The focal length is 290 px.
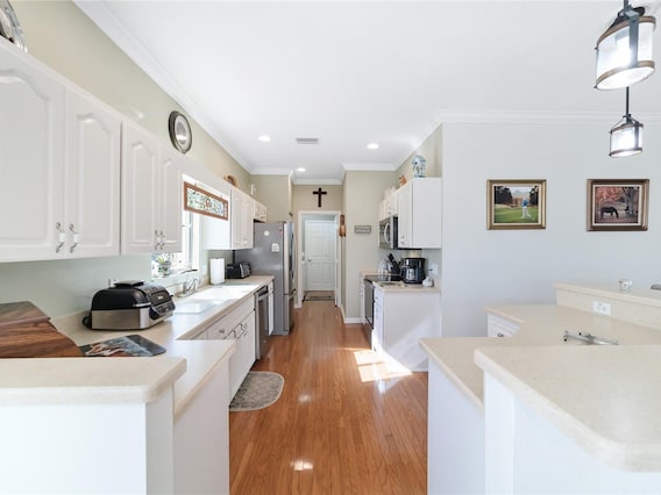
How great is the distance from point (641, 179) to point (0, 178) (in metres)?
4.85

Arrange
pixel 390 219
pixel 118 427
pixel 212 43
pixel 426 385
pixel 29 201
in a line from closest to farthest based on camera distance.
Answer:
pixel 118 427, pixel 29 201, pixel 212 43, pixel 426 385, pixel 390 219

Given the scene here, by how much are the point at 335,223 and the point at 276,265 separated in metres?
3.53

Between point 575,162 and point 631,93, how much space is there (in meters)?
0.67

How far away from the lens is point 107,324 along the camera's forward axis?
1.63 metres

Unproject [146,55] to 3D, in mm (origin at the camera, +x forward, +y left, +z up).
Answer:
(2038, 1290, 1348)

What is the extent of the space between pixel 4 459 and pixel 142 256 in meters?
1.67

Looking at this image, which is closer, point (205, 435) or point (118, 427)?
point (118, 427)

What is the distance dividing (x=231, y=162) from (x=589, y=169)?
171 inches

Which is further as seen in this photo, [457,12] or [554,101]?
[554,101]

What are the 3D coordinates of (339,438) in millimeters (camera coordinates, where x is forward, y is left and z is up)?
(2042, -63, -1358)

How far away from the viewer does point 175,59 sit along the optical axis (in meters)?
2.12

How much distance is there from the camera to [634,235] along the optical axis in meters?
3.00

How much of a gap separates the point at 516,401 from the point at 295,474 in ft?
5.34

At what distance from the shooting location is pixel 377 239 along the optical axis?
5.06 meters

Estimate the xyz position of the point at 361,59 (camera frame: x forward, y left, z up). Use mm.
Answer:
(2094, -226, 1369)

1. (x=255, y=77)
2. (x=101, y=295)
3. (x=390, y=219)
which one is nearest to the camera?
(x=101, y=295)

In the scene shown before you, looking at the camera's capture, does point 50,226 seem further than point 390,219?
No

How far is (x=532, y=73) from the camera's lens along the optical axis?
89.4 inches

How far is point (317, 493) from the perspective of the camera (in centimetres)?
161

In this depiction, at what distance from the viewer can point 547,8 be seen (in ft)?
5.37

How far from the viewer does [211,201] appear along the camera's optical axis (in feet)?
9.00

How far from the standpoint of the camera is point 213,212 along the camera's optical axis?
278 centimetres
